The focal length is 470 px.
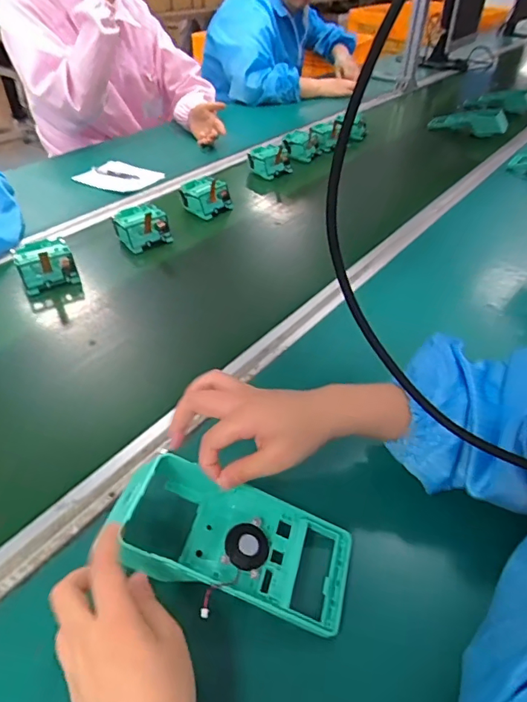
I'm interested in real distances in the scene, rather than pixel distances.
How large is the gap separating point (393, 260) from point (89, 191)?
0.58 metres

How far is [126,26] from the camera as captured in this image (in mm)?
1124

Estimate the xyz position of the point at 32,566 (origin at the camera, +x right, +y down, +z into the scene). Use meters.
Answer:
(-0.184, 0.171, 0.371)

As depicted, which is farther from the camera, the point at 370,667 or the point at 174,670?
the point at 370,667

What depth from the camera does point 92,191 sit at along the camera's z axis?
0.89 meters

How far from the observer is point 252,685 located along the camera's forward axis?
308 mm

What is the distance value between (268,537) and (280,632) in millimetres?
66

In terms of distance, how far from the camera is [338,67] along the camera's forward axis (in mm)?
1492

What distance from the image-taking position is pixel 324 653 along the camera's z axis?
328mm

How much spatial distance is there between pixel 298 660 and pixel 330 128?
1.03 meters

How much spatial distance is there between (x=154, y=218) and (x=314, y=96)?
0.86m

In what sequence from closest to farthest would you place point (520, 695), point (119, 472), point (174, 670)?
point (520, 695) → point (174, 670) → point (119, 472)

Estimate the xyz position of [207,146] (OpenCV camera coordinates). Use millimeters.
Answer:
(-126, -460, 1048)

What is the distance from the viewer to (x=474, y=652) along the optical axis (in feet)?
0.94

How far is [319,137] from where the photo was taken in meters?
1.04

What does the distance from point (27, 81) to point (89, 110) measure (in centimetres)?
15.6

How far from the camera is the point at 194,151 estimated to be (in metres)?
1.07

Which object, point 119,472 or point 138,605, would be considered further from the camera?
point 119,472

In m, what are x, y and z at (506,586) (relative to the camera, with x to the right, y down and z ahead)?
(0.158, 0.154, 0.304)

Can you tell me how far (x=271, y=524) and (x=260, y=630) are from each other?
0.07 metres

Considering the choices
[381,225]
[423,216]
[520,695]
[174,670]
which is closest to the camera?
[520,695]

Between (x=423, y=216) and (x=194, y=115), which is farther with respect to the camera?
(x=194, y=115)

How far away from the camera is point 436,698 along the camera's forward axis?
1.016 feet
